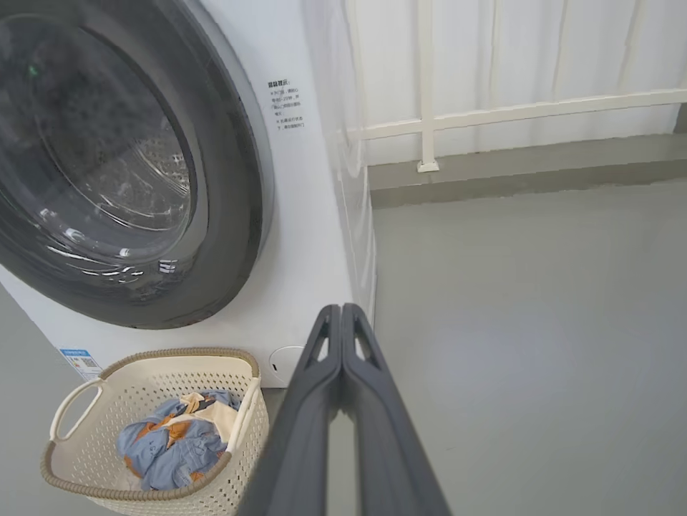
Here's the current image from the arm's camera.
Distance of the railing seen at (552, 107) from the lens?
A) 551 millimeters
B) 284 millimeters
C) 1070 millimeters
C
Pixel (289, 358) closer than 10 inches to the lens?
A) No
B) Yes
A
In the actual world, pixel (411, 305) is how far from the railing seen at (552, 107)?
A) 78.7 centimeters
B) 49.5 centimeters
A
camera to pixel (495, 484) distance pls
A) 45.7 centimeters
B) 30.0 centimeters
A
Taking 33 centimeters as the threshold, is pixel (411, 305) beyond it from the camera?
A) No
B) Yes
B
